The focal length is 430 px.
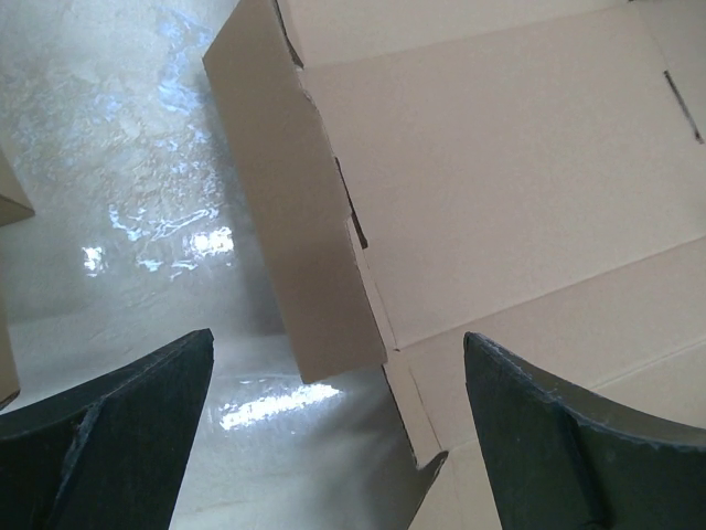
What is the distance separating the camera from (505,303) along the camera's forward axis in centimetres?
25.9

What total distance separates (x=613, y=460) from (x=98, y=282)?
0.770ft

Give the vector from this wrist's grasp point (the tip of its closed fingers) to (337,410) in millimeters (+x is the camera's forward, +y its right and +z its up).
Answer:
(123, -6, -65)

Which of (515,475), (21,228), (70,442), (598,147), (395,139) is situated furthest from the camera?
(598,147)

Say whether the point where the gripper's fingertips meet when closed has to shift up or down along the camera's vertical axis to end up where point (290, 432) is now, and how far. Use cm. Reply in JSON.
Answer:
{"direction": "down", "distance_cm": 7.4}

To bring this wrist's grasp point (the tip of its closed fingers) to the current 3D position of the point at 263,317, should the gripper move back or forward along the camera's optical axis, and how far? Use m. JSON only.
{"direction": "forward", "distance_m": 0.106}

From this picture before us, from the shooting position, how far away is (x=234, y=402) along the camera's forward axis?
246 mm

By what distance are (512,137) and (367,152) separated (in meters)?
0.098

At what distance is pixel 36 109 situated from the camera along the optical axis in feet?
0.693

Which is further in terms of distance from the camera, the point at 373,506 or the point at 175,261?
the point at 373,506

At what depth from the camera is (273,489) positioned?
25.3cm

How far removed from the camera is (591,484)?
0.222 feet

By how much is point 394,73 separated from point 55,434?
10.45 inches

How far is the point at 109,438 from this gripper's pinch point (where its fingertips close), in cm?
7.6

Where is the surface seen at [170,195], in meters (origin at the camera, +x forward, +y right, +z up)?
(0.235, -0.104, 0.040)

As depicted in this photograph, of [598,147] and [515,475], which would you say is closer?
[515,475]

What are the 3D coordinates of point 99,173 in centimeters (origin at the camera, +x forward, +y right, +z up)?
(22.1, -13.5, 4.9)

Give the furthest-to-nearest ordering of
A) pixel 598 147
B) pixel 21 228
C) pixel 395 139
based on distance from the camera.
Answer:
pixel 598 147 → pixel 395 139 → pixel 21 228

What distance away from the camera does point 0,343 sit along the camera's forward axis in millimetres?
145

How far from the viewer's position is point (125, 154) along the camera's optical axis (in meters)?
0.226

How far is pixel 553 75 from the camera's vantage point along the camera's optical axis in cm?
29.6

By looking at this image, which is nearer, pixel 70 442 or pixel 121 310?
pixel 70 442

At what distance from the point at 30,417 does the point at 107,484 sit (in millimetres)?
21

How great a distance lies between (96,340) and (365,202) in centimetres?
16.3

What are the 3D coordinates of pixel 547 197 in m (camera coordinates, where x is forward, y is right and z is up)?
(0.278, 0.122, 0.046)

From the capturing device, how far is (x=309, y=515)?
26.2cm

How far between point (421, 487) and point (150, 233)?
0.783 feet
